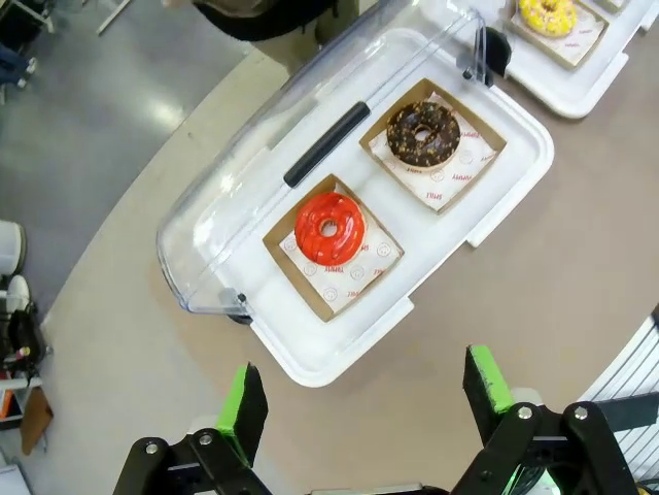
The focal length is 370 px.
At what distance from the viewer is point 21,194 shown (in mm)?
1781

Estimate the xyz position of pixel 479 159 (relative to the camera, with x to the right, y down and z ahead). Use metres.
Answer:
(0.201, -0.123, 0.440)

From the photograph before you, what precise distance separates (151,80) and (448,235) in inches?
75.32

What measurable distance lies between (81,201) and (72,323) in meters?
0.633

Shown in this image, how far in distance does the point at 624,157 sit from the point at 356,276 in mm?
450

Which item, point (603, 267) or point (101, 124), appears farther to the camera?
point (101, 124)

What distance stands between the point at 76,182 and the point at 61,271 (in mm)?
491

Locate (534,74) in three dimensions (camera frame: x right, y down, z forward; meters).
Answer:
(0.315, -0.267, 0.447)

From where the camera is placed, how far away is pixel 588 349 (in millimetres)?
397

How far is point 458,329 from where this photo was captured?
432mm

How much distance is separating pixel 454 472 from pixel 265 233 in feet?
1.310

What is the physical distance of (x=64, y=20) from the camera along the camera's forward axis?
2.047 metres

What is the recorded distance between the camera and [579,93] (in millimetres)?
432

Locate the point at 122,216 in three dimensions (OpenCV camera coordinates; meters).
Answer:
(-0.956, -0.187, 1.609)

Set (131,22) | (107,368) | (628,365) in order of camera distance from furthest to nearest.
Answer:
(131,22)
(107,368)
(628,365)

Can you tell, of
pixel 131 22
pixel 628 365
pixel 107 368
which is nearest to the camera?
pixel 628 365

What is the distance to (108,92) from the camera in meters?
1.780

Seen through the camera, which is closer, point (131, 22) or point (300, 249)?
point (300, 249)

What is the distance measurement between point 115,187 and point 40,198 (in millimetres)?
624

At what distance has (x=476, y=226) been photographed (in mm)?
438

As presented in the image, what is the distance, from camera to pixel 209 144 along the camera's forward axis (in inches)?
63.12

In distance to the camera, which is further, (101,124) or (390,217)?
(101,124)

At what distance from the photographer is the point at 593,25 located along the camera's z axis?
1.431 ft
